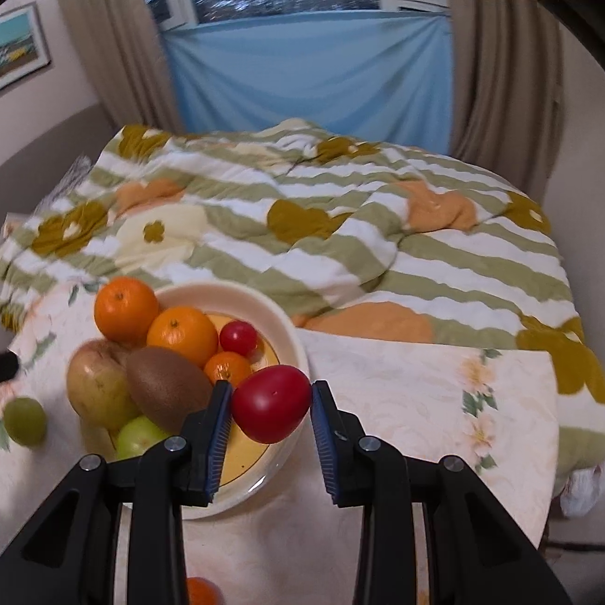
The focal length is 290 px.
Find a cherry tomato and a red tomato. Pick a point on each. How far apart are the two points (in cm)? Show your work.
Cherry tomato: at (239, 338), depth ≈ 21.9 cm
Red tomato: at (272, 403), depth ≈ 10.5 cm
Offset across the image ≈ 2.9 cm
Depth offset = 21.9 − 10.5 = 11.4 cm
Straight-line distance = √(offset across the image² + depth offset²) = √(2.9² + 11.4²) = 11.8 cm
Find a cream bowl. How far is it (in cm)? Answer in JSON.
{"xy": [292, 333], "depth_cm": 21.0}
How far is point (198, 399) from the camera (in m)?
0.164
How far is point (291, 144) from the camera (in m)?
0.862
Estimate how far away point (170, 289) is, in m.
0.260
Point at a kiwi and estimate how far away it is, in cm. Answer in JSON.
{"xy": [167, 391], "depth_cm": 15.7}
